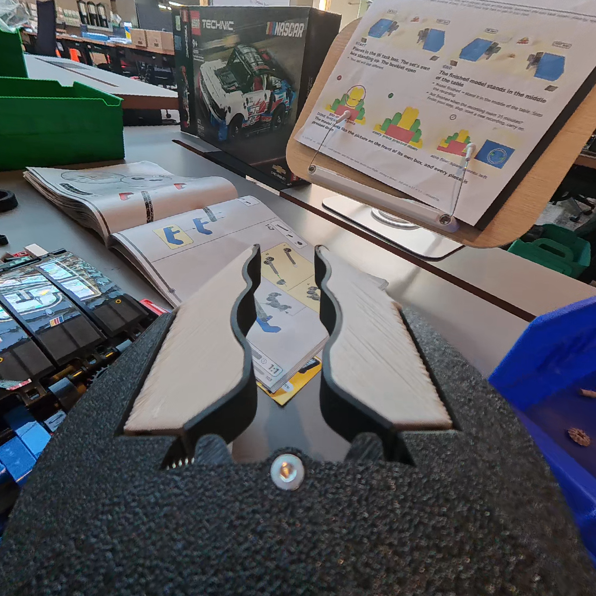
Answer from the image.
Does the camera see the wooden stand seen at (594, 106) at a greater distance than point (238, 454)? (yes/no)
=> yes
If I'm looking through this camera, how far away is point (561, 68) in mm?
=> 302 mm
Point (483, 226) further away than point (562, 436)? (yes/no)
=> yes
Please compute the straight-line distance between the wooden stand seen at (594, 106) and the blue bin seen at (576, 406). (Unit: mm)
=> 286 mm
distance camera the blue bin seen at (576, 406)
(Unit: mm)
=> 251 mm
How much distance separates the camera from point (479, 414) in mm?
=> 68 mm
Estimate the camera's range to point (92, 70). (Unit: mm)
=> 1119 mm
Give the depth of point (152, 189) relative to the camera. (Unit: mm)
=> 369 mm
